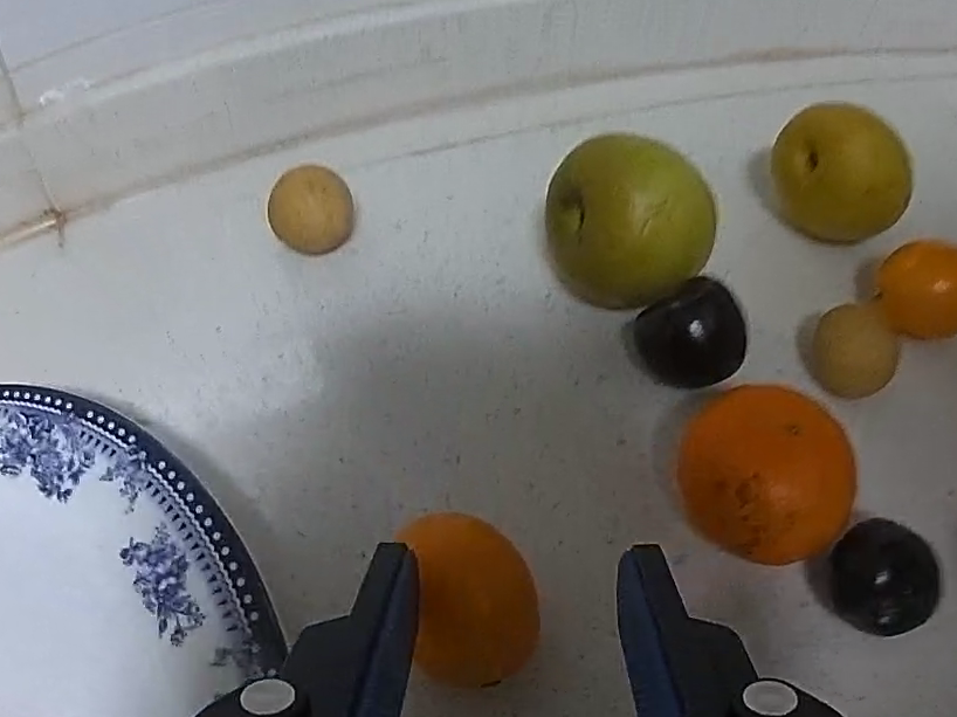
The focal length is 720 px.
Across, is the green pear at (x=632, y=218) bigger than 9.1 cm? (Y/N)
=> N
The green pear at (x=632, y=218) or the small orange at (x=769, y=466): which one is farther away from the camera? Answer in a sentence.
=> Between the small orange at (x=769, y=466) and the green pear at (x=632, y=218), the one that lies farther from the camera is the green pear.
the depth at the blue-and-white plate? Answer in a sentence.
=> The blue-and-white plate is at a depth of 14.5 cm.
